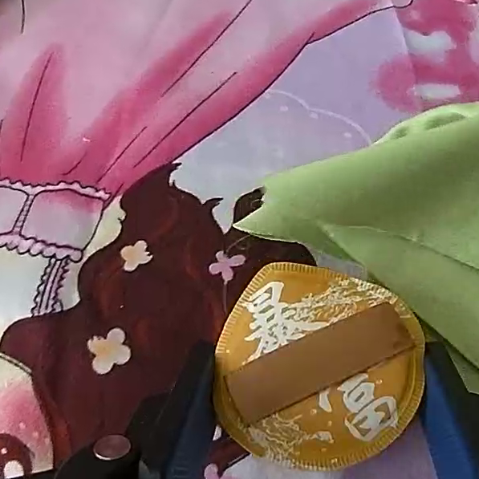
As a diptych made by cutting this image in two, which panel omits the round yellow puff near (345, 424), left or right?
Left.

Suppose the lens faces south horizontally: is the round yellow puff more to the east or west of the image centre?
West.

